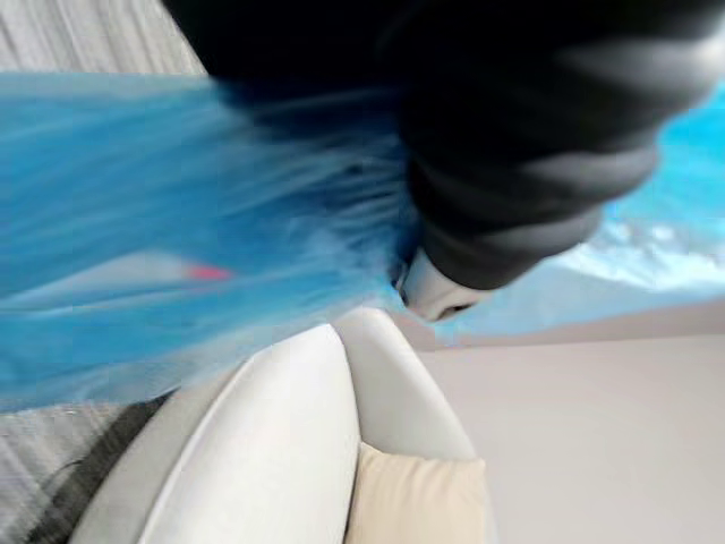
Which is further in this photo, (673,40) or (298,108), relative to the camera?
(298,108)

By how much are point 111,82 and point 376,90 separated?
4.9 cm

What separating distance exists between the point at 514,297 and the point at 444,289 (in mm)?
37

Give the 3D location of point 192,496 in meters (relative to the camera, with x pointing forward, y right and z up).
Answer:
(0.418, -0.223, -0.266)

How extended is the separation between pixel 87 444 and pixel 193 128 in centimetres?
81.9

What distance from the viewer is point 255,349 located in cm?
12.7

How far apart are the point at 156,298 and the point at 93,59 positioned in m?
0.957

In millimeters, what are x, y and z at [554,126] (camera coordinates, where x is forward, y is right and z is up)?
(46, 24, 21)

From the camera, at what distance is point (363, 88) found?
65 mm

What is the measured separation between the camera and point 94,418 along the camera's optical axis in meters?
0.641

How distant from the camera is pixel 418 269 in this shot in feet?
0.281

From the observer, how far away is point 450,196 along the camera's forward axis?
62 mm

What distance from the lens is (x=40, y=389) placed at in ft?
0.343

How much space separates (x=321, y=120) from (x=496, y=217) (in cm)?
4.0

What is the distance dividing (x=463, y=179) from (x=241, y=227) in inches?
2.23

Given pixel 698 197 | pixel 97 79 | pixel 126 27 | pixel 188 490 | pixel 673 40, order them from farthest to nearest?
pixel 126 27
pixel 188 490
pixel 698 197
pixel 97 79
pixel 673 40

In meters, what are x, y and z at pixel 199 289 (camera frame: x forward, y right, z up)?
(0.097, -0.049, -0.003)

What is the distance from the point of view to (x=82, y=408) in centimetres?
62.4

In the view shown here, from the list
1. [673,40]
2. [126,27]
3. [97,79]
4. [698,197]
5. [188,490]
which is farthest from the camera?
[126,27]

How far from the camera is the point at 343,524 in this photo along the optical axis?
73.0 centimetres

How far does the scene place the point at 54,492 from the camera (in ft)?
1.842

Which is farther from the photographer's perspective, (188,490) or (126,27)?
(126,27)

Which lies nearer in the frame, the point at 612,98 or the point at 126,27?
the point at 612,98
